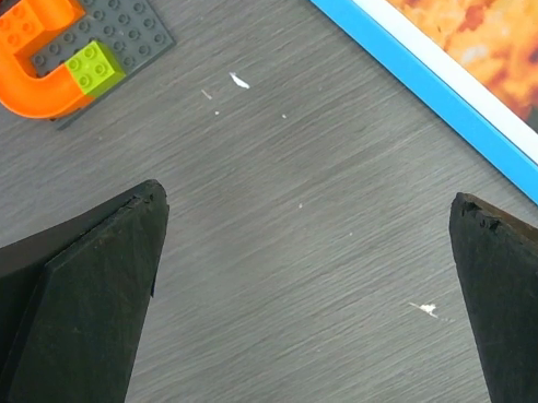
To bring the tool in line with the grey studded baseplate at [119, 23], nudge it left.
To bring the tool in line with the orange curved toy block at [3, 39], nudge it left.
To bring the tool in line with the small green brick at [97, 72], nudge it left.
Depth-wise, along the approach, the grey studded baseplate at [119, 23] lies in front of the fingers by 243 millimetres.
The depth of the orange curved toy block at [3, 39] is 380 millimetres.
